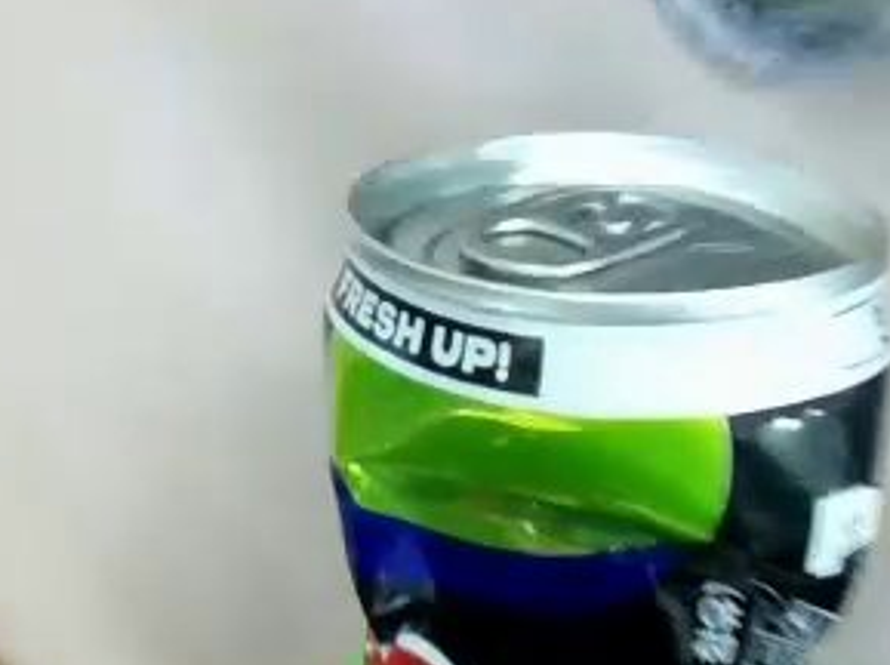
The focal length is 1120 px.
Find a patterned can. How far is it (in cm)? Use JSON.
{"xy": [611, 346], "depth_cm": 9.5}
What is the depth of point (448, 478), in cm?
10.4
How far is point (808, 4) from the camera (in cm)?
15.4
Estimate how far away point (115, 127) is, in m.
0.20
